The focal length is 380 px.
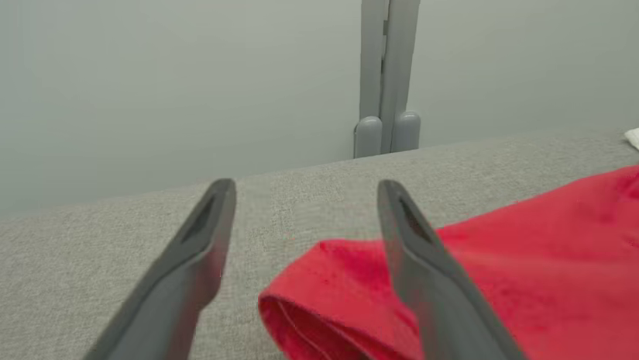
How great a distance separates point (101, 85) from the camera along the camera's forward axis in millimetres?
453

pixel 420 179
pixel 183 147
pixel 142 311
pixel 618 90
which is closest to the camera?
pixel 142 311

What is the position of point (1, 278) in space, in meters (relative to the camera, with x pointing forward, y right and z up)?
(0.198, -0.179, -0.056)

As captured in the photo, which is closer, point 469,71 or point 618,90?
point 469,71

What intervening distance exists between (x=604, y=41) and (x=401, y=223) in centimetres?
67.2

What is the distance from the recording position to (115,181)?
1.755ft

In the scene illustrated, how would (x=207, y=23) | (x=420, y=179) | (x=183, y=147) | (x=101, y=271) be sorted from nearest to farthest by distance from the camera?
(x=101, y=271), (x=420, y=179), (x=207, y=23), (x=183, y=147)

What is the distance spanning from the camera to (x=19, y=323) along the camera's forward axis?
0.174 meters

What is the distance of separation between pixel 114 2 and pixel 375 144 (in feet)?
1.295

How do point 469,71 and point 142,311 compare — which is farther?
point 469,71

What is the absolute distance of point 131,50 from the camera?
439mm

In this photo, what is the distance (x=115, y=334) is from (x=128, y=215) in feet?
0.662

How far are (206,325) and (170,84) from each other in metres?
0.383

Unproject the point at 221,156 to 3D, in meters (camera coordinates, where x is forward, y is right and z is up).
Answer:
(0.550, -0.144, 0.035)

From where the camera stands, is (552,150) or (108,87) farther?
(108,87)

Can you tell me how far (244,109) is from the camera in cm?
51.5

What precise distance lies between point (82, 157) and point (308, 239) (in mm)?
439

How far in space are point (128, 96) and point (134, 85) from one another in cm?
1.7

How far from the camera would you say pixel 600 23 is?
1.826 ft

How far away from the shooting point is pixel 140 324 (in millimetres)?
64

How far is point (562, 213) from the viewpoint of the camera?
0.704 feet

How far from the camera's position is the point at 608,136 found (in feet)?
1.040

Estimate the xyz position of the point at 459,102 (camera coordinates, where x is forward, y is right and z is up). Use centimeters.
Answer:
(58.8, 21.4, 11.8)
